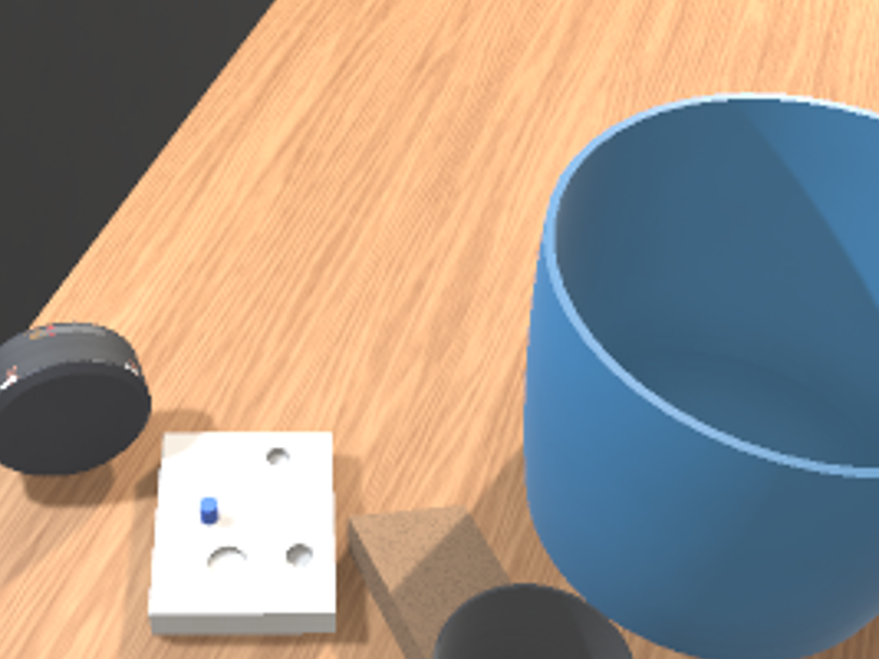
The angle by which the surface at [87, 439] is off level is 90 degrees.
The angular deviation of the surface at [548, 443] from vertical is 6 degrees.
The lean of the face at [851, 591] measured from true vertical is 6 degrees.
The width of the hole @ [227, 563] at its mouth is 2.0 centimetres.
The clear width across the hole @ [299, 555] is 1.4 centimetres.
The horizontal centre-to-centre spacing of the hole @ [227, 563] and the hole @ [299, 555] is 3.5 centimetres.
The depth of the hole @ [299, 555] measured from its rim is 0.7 centimetres.
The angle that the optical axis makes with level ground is 47 degrees.
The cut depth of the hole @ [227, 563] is 0.4 centimetres.
